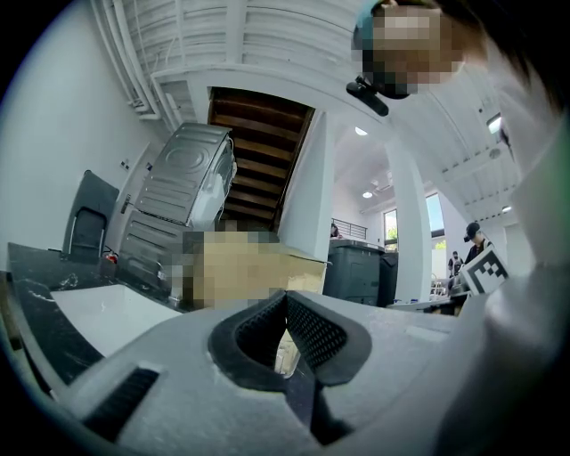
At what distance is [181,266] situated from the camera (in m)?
0.40

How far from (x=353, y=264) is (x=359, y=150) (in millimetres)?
3994

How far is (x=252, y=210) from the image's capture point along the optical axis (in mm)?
2390

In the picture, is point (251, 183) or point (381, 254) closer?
point (381, 254)

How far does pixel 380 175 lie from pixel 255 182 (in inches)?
164.50

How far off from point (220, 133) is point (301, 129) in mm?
1053

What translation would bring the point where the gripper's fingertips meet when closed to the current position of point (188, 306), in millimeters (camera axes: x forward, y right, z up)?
(265, -358, -241)

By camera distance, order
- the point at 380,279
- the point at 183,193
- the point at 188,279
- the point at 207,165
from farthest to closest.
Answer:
the point at 380,279 > the point at 207,165 > the point at 183,193 > the point at 188,279

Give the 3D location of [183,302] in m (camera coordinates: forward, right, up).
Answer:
(0.390, -0.382, -0.291)

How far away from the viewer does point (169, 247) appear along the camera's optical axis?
66.4 cm

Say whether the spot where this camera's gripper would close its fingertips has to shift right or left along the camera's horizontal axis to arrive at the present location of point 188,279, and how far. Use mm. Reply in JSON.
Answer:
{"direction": "left", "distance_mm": 396}

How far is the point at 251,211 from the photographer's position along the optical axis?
238.4cm

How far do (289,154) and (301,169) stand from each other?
0.28 m

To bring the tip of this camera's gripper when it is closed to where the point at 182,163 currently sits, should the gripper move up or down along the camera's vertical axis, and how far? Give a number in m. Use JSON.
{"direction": "up", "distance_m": 0.493}

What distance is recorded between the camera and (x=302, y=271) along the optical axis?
0.53 meters

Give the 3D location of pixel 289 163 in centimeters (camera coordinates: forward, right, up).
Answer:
(182.2, 3.4, 87.2)

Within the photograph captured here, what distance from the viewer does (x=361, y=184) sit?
4706mm

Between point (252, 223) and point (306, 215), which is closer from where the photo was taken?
point (306, 215)

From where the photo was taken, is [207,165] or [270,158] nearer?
[207,165]

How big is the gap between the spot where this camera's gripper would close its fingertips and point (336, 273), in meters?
0.99

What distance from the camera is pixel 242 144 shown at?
5.373ft

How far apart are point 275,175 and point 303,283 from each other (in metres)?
1.83

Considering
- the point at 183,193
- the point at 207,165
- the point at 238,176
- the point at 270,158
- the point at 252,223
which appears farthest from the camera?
the point at 252,223

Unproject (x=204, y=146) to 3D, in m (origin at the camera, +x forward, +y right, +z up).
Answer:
(0.843, -0.620, 0.590)

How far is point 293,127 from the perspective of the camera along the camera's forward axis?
154.0 centimetres

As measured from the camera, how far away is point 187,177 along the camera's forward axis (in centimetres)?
77.2

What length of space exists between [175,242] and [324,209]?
97.7 centimetres
